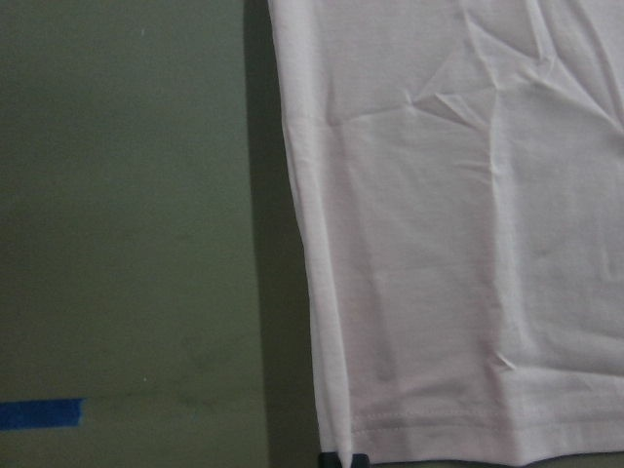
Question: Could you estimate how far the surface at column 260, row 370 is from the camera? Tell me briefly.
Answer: 7.0 inches.

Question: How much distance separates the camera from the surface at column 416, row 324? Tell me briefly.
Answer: About 7.4 inches.

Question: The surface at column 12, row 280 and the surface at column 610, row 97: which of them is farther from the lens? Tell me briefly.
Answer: The surface at column 610, row 97 sits farther back.

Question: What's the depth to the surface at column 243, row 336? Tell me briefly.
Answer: Depth: 7.0 inches.

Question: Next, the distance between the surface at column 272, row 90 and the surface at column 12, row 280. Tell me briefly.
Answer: About 4.9 inches apart.

